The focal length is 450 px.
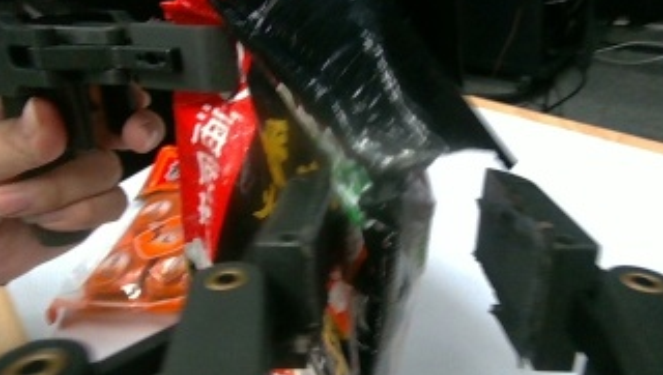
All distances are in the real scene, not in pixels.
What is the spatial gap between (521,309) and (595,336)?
0.66 inches

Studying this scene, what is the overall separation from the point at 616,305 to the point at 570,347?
0.056 ft

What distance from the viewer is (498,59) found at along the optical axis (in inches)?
60.96

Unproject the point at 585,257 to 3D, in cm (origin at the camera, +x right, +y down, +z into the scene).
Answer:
(4.0, 1.1, 6.9)

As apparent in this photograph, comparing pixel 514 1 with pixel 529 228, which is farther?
pixel 514 1

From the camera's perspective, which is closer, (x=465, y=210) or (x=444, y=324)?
(x=444, y=324)

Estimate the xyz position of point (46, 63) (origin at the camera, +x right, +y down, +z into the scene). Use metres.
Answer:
(-0.099, -0.043, 0.163)

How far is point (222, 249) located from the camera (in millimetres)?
176

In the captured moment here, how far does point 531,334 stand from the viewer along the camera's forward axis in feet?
0.25

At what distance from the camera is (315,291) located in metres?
0.08

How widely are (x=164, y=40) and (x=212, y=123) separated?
0.03 metres

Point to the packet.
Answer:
(338,146)

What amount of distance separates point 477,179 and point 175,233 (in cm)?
29.7

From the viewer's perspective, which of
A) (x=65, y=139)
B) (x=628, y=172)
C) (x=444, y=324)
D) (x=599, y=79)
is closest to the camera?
(x=65, y=139)

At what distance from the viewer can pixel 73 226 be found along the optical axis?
0.747 feet

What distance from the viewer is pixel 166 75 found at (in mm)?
168

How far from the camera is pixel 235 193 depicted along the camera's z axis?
16.8 cm

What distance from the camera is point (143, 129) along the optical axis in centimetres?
20.7
